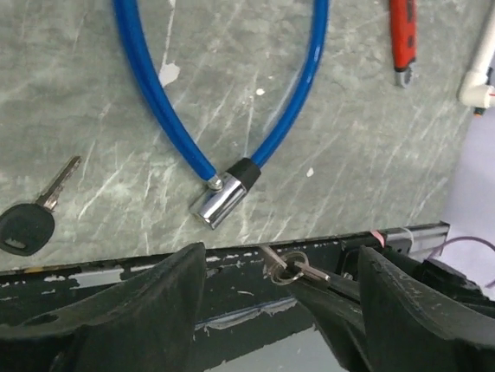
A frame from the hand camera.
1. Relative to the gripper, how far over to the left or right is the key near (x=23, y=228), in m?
0.144 metres left or so.
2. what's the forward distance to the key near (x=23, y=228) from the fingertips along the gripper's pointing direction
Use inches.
The key near (x=23, y=228): 1.5 inches.
